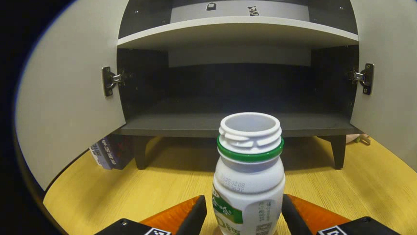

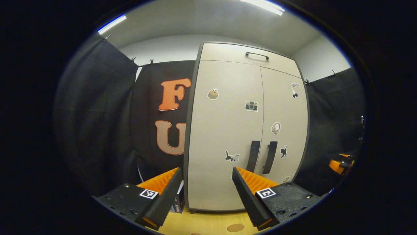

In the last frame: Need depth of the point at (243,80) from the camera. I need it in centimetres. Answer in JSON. {"answer_cm": 34.5}
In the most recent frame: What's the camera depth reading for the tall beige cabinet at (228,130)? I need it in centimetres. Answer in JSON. {"answer_cm": 32.8}
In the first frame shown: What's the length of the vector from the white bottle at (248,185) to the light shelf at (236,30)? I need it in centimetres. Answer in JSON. {"answer_cm": 27.1}
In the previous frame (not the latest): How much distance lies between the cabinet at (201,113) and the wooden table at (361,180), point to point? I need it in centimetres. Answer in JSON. {"answer_cm": 39.8}
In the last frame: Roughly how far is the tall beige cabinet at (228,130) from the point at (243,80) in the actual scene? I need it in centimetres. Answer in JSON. {"answer_cm": 21.6}
